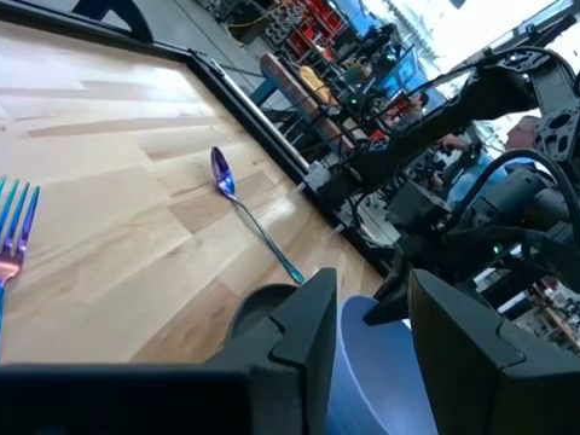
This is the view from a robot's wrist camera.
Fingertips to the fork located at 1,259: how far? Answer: That's about 9.5 inches.
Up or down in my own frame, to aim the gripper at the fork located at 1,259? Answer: Move the gripper down.
